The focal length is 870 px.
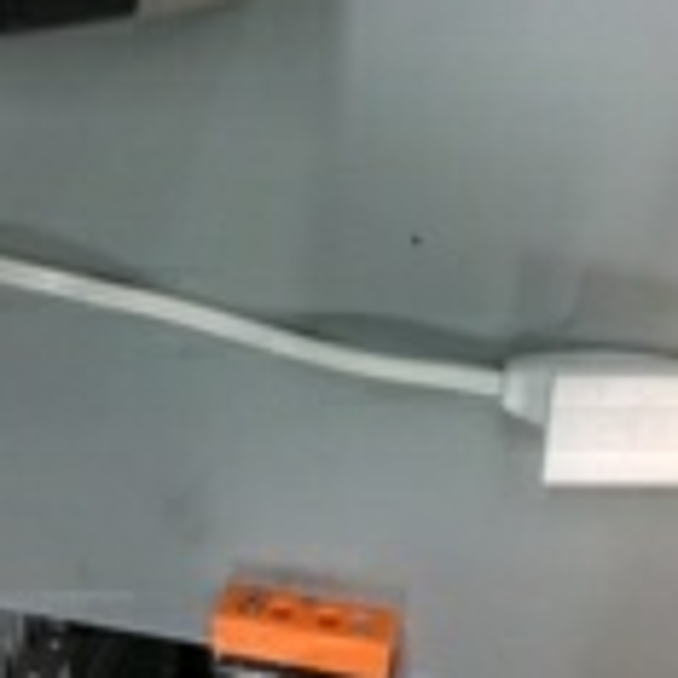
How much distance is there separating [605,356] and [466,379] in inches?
1.43

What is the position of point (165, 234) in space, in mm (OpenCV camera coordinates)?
(-48, -29, 246)

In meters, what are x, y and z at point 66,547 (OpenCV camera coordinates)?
(-0.091, 0.070, 0.299)

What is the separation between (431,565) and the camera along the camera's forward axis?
270 mm

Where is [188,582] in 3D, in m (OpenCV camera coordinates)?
(-0.050, 0.081, 0.293)

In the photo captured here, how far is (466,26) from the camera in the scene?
8.21 inches

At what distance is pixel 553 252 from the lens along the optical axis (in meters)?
0.22

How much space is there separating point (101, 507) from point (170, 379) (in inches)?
2.19

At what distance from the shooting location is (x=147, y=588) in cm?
29.8

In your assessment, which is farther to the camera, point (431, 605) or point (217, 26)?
point (431, 605)

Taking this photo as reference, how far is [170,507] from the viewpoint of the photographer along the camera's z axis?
283 mm

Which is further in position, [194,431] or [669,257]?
[194,431]

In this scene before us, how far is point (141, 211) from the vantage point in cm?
24.5

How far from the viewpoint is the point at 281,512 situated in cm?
27.5

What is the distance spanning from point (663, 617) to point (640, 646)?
13 millimetres

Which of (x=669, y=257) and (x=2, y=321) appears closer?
(x=669, y=257)

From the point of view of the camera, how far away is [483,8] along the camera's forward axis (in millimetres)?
207

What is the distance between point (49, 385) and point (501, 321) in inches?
5.55

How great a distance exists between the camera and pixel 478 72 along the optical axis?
21.2 centimetres

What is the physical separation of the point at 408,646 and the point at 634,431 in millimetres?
117

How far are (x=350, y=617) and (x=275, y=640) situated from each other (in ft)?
0.08
